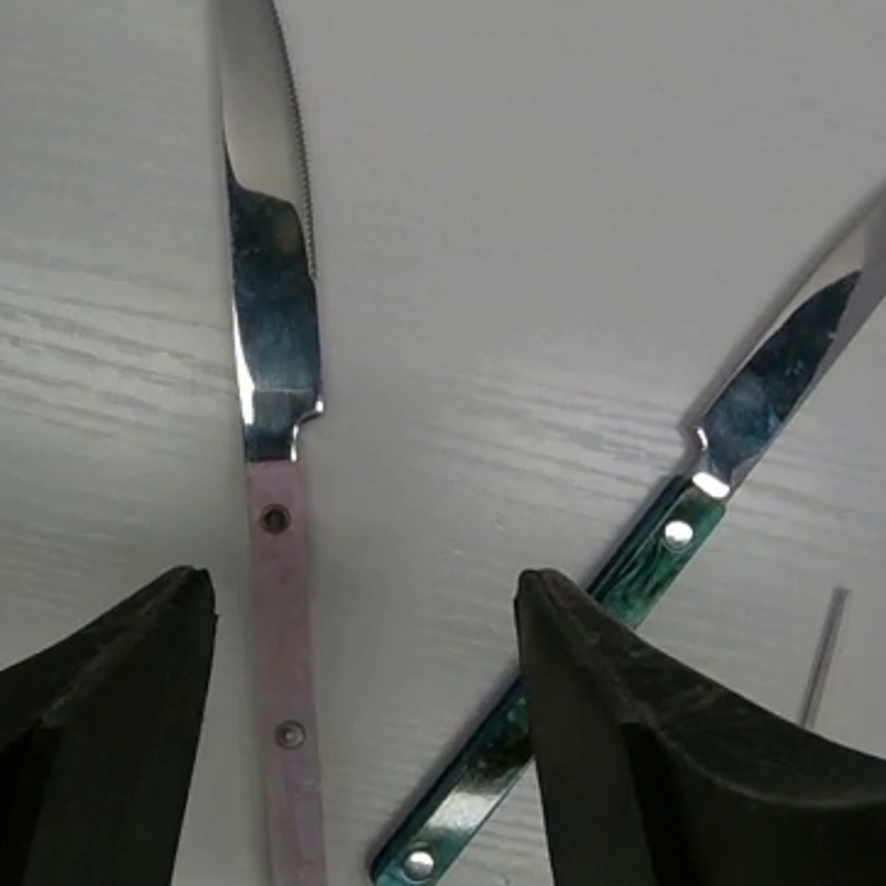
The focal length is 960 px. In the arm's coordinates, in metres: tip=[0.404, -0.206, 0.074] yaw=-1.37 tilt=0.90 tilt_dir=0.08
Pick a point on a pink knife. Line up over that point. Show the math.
Pink knife: pixel (272, 444)
Going straight down, the gripper lands at: (331, 557)
Gap right in the picture ≈ -0.012 m
Gap up in the picture ≈ 0.024 m
Picture right, in the arm's axes = (cos(yaw), sin(yaw)) = (cos(-1.37), sin(-1.37)) = (0.199, -0.980)
Picture up, in the arm's axes = (-sin(yaw), cos(yaw)) = (0.980, 0.199)
Move = gap right × picture right + gap up × picture up = -0.012 × (0.199, -0.980) + 0.024 × (0.980, 0.199) = (0.021, 0.017) m
Goal = tip + move = (0.404, -0.206) + (0.021, 0.017) = (0.425, -0.189) m
Length of the move = √(0.021² + 0.017²) = 0.027 m
Already lined up (within 0.02 m)? 0.027 ≥ 0.02, so no
